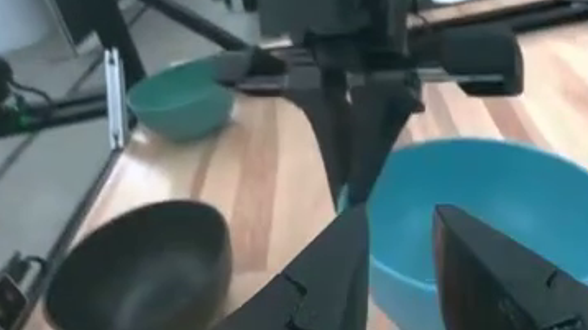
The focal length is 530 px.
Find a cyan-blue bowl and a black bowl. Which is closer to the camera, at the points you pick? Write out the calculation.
Cyan-blue bowl: pixel (519, 187), depth: about 32.5 cm
Black bowl: pixel (140, 283), depth: about 48.0 cm
Comparison: 32.5 < 48.0
Closer: cyan-blue bowl
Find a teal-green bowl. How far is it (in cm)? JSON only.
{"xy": [202, 104], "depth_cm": 68.7}
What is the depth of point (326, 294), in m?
0.07
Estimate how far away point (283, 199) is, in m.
0.58
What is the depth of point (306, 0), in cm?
25.5
